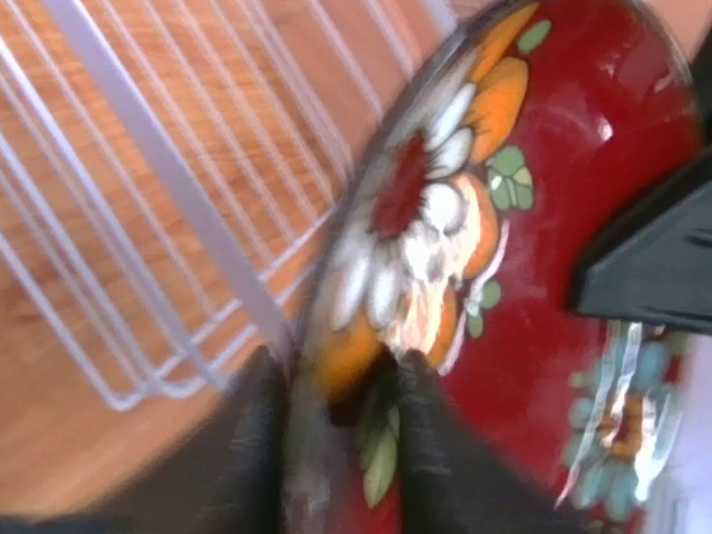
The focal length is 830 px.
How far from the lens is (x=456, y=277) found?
16.0 centimetres

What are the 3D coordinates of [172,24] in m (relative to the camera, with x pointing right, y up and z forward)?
(-0.104, 0.137, 0.463)

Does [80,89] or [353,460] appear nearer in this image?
[353,460]

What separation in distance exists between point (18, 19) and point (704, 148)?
29.7cm

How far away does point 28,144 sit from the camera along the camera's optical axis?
0.341 meters

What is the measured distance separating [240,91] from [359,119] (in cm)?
9.4

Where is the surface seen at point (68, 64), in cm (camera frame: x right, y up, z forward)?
(-13.3, 9.4, 37.9)

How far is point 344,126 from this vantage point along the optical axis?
0.548m

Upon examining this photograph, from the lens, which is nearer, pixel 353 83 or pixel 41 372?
pixel 41 372

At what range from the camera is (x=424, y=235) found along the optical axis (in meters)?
0.147

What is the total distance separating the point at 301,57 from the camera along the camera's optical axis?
1.794 ft

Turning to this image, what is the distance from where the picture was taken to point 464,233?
0.523 feet

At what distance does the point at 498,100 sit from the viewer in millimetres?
155

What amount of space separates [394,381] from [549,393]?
0.072 meters

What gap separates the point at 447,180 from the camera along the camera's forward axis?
0.492 feet

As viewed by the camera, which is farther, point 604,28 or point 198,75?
point 198,75

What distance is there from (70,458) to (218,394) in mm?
85

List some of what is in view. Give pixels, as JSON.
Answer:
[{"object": "dish rack", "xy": [87, 57]}]
